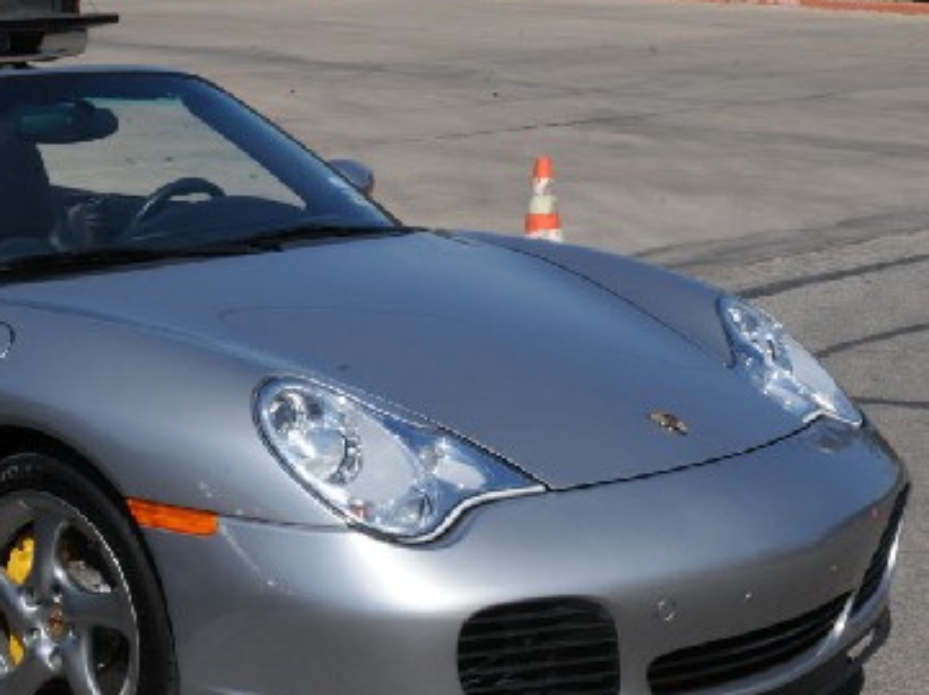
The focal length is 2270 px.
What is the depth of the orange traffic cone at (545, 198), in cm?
1006.2
